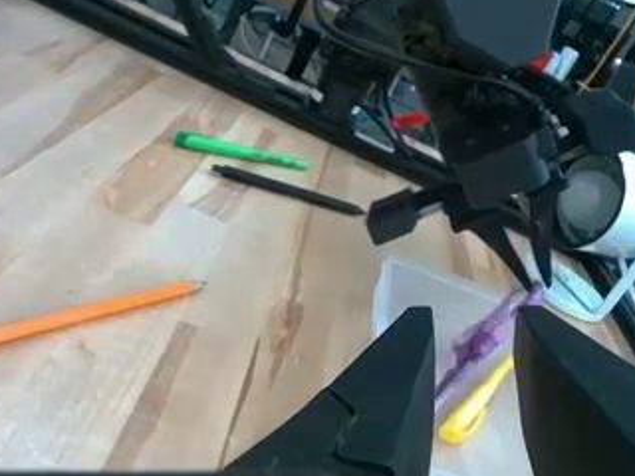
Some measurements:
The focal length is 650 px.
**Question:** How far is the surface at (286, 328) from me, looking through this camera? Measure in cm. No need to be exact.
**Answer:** About 41 cm

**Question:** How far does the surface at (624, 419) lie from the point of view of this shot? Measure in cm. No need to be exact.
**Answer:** About 6 cm

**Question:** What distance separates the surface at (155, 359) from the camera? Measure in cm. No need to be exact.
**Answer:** About 34 cm

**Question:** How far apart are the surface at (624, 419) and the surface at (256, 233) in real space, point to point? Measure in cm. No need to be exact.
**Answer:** About 44 cm

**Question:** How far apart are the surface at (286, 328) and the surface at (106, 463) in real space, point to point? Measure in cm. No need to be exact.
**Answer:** About 15 cm

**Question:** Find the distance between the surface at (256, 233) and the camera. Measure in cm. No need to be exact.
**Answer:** About 50 cm

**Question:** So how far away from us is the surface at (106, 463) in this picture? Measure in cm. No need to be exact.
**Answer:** About 28 cm

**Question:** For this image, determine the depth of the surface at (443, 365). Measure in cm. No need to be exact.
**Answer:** About 43 cm

